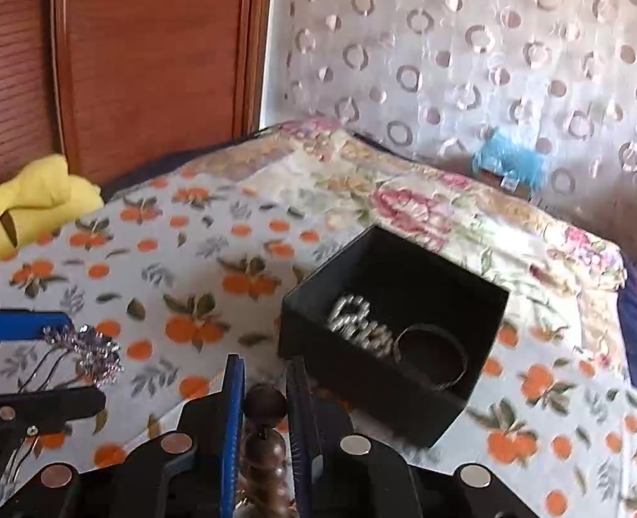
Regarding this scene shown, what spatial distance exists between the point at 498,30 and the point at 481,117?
48.6cm

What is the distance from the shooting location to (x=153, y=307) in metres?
0.289

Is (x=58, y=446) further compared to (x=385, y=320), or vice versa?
(x=385, y=320)

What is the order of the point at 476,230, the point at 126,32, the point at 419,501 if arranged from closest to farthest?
the point at 419,501, the point at 126,32, the point at 476,230

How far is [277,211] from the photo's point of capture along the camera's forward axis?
428 mm

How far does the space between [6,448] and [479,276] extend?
31.1cm

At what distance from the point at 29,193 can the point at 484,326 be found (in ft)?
2.245

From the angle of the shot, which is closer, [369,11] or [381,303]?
[381,303]

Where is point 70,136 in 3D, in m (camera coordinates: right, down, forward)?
(-0.584, -0.305, 0.767)

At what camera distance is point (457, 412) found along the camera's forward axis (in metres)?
0.194

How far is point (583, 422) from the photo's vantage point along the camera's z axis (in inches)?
9.83

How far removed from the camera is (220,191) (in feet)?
1.481

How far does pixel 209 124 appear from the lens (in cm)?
123.8

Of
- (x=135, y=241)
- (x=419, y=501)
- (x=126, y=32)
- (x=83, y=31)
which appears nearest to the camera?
(x=419, y=501)

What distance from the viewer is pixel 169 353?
0.843 feet

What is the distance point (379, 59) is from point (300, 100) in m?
0.566

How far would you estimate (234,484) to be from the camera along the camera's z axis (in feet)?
0.239

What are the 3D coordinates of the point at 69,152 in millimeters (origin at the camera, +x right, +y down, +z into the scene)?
(-593, -269, 781)

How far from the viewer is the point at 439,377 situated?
0.263 meters

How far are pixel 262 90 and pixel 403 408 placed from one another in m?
2.400

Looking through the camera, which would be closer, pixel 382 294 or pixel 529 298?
pixel 382 294

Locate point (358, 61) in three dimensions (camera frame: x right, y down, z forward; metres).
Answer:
(0.251, -1.087, 1.953)

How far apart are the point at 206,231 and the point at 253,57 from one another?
1153mm
